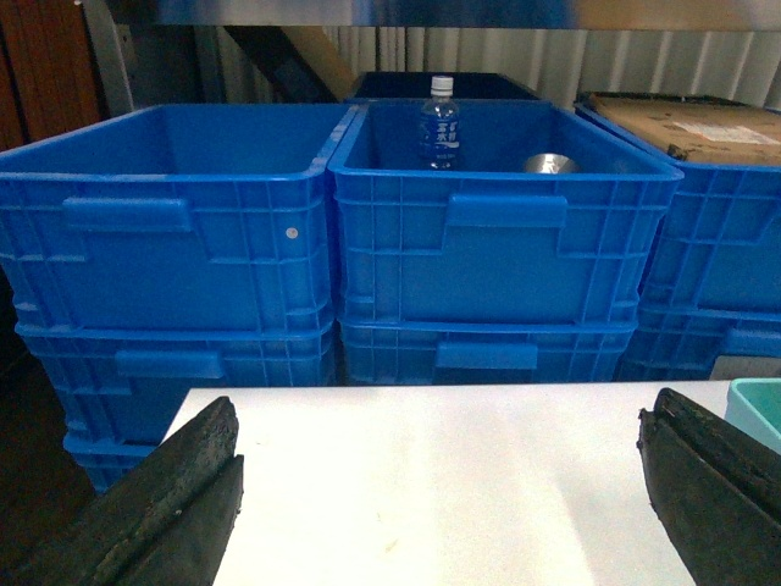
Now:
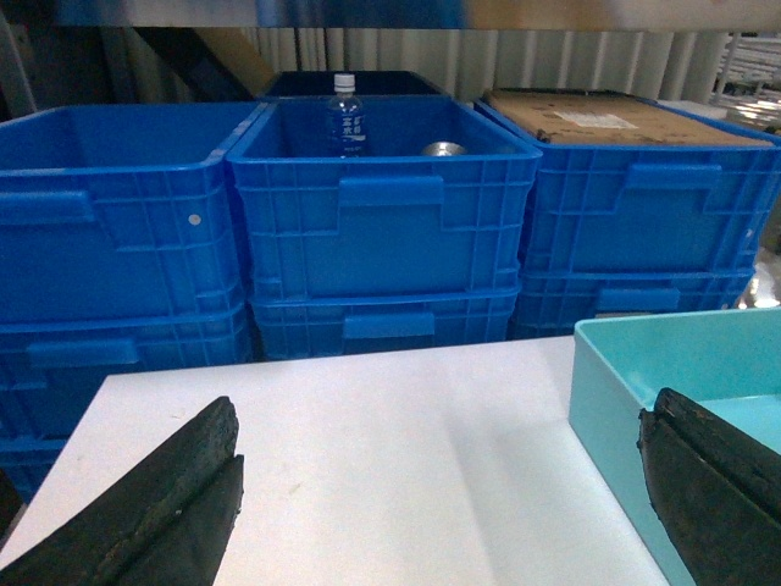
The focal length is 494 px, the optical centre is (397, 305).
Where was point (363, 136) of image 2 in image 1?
[456, 143]
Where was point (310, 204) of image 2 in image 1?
[415, 221]
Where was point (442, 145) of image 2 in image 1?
[548, 157]
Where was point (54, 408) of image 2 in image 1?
[135, 415]
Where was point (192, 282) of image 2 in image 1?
[283, 299]
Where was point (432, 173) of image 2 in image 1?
[555, 193]
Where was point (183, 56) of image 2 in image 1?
[270, 55]
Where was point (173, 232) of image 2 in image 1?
[269, 245]
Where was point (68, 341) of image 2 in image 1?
[154, 351]
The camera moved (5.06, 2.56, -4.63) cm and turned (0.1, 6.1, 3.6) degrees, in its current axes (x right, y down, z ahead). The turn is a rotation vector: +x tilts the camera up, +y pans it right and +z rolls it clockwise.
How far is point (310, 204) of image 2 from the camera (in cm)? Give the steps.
Same point in image 1: (415, 221)
Lens distortion: small
Without the rotation = (415, 221) rotated by (-0.1, -6.1, -3.6) degrees = (357, 222)
Parallax in x = 357 - 310 = 47 px
Pixels from centre = 357 - 397 = -40 px
Depth = (focal length * move right - pixels from centre * move ahead) / parallax = (494 * 5.06 - (-40) * (-4.63)) / 47 = (2499.64 - 185.2) / 47 = 2314.44 / 47 = 49.2 cm
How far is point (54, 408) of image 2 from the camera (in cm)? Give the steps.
Same point in image 1: (135, 415)
Lens distortion: small
Without the rotation = (135, 415) rotated by (-0.1, -6.1, -3.6) degrees = (71, 442)
Parallax in y = 442 - 408 = 34 px
Pixels from centre = 442 - 305 = 137 px
Depth = (focal length * move down - pixels from centre * move ahead) / parallax = (494 * 2.56 - 137 * (-4.63)) / 34 = (1264.64 - (-634.31)) / 34 = 1898.95 / 34 = 55.9 cm
